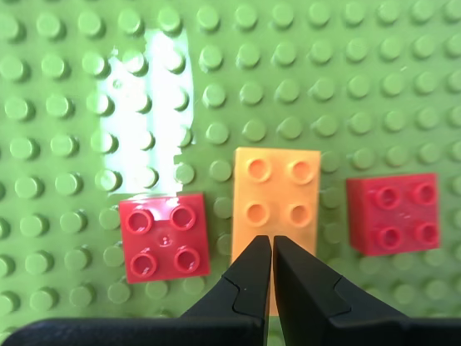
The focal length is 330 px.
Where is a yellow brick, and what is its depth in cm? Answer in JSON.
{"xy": [277, 206], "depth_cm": 12.7}
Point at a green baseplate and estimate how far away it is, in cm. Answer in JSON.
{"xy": [439, 91], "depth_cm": 15.5}
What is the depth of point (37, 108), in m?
0.142
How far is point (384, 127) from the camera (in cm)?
15.4
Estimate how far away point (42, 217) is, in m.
0.145
